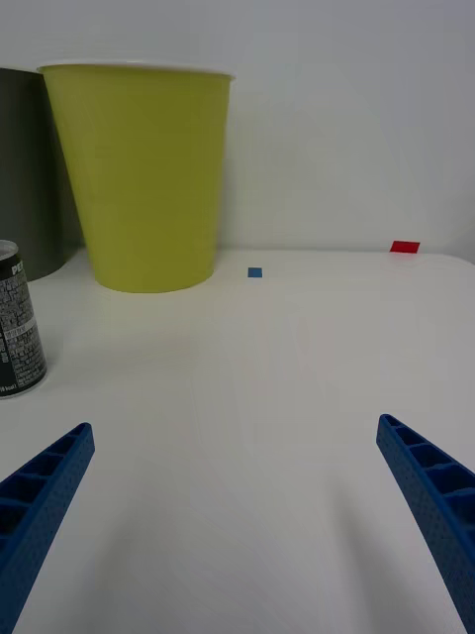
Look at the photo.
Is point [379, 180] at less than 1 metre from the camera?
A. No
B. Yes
B
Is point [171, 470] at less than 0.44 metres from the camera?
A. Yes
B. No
A
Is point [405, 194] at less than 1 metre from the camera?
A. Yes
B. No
A
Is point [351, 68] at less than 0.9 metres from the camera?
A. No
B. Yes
B
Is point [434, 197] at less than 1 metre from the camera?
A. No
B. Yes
B
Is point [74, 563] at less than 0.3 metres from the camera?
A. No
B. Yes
B
